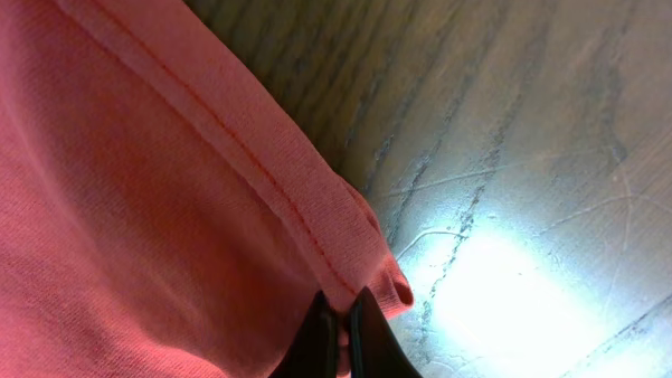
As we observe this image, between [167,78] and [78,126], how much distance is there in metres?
0.025

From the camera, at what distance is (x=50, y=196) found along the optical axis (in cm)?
9.0

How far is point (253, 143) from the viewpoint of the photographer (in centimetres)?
8.3

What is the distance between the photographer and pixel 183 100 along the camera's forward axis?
8.2 centimetres

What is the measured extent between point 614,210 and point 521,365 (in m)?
0.052

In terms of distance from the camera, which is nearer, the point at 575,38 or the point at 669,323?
the point at 575,38

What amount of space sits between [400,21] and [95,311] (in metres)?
0.110

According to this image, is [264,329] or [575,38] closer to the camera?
[575,38]

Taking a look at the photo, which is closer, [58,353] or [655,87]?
[655,87]

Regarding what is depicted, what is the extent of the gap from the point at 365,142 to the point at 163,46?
0.049 m

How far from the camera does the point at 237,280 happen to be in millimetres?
97

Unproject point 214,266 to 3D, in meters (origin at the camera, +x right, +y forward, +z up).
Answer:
(-0.032, 0.096, -0.020)

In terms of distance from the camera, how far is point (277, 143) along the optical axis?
3.29 inches

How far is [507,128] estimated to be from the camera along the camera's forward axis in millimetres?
85

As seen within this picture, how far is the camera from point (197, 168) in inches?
3.47

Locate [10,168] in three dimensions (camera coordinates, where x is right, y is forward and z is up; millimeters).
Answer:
(-79, 89, 5)

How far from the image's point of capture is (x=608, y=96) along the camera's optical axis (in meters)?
0.083

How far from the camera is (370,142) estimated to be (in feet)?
0.284

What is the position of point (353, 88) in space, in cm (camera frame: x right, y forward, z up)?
(0.4, 8.3, 2.3)

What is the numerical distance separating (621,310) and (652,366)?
0.079 ft
